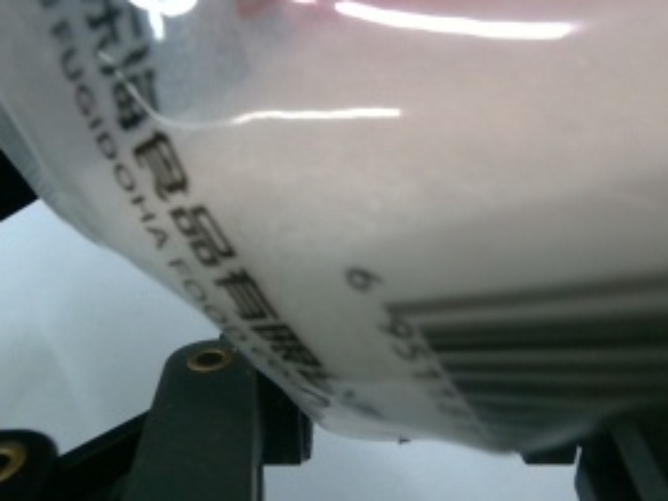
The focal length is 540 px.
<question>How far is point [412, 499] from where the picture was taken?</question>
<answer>177 millimetres</answer>
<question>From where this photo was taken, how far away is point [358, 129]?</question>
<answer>48 millimetres</answer>
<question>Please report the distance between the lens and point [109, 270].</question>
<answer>299 millimetres</answer>
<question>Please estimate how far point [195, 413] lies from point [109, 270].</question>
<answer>255 millimetres</answer>
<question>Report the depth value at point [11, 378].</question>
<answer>268 millimetres</answer>
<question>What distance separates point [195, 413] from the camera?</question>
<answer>67 millimetres</answer>
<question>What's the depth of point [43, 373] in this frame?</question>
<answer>263 millimetres</answer>
